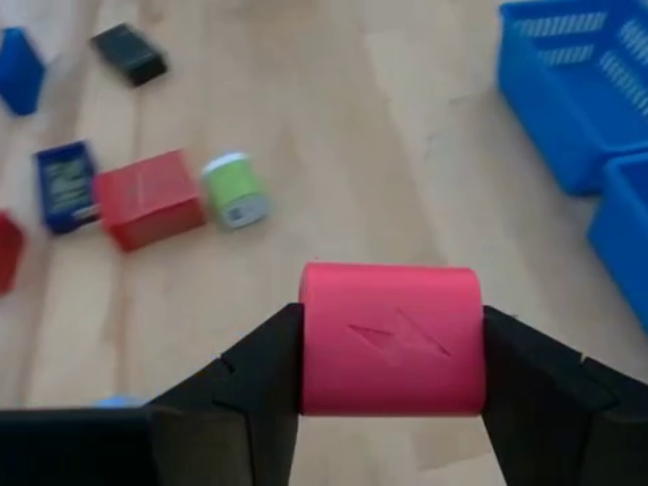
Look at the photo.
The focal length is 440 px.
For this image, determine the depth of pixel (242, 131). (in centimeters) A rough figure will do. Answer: 33
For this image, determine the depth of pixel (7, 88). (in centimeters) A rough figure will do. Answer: 32
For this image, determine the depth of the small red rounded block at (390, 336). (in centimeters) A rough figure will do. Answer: 9
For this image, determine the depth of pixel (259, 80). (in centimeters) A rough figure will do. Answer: 36
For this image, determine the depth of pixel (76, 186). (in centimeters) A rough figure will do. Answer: 28
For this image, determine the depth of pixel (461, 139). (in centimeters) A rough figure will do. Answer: 32
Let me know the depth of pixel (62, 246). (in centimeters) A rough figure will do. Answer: 28
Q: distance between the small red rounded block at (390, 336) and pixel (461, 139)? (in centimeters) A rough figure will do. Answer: 26
